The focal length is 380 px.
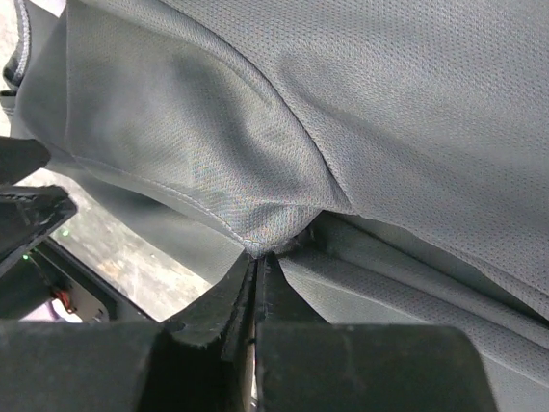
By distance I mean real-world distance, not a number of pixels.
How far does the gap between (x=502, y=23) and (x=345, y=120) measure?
4.5 cm

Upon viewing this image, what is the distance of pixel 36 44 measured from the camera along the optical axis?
0.21 meters

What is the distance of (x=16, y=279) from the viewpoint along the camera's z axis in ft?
1.10

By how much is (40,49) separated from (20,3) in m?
0.02

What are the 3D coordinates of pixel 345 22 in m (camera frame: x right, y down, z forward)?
(0.019, -0.050, 0.104)

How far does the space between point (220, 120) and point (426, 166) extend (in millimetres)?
68

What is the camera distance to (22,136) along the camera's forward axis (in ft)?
0.71

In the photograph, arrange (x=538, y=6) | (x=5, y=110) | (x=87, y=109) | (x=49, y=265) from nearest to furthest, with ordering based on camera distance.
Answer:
1. (x=538, y=6)
2. (x=87, y=109)
3. (x=5, y=110)
4. (x=49, y=265)

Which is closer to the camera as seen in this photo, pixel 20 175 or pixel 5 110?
pixel 20 175

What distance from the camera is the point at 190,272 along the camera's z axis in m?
0.24

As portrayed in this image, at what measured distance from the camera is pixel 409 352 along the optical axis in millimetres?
32

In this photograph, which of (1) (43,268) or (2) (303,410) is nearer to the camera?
(2) (303,410)

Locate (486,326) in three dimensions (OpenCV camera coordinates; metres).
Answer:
(0.075, 0.043, 0.132)

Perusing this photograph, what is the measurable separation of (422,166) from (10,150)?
0.20m

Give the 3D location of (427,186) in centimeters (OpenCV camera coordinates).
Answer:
(4.6, -0.6, 11.3)

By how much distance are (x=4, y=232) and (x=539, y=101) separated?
177mm

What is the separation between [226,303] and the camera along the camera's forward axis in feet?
0.29

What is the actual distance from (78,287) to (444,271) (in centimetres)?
31.6

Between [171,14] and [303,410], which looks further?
[171,14]

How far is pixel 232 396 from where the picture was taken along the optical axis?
6.1cm

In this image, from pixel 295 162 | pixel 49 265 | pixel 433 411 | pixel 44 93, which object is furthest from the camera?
pixel 49 265

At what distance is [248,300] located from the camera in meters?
0.10

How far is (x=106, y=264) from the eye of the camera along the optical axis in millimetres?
309
